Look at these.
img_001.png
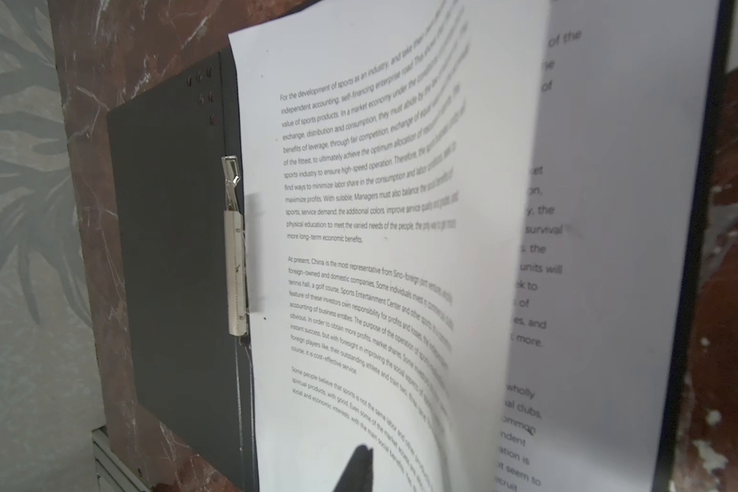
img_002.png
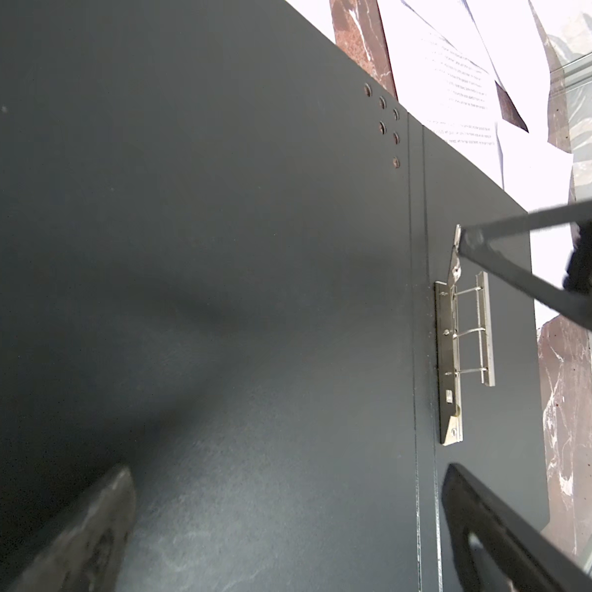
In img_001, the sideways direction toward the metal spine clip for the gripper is left.
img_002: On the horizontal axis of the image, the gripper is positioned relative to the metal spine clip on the left.
